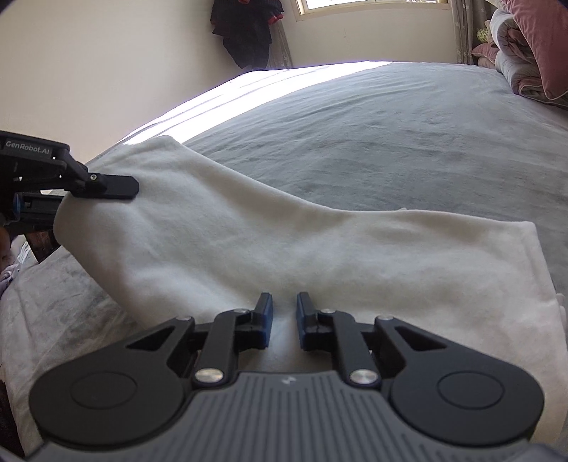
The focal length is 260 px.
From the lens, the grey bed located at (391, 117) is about 39.9 cm away.
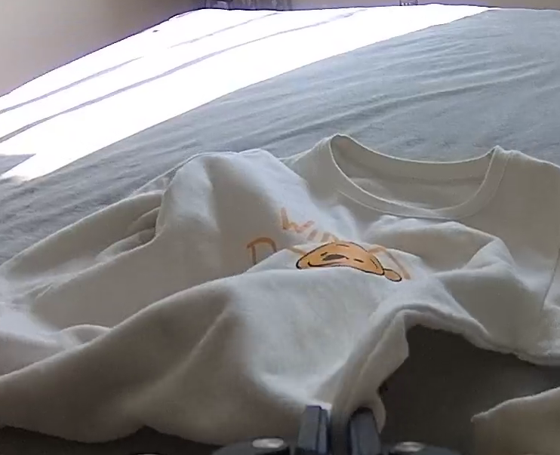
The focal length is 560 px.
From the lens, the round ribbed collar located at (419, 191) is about 38.6 cm away.
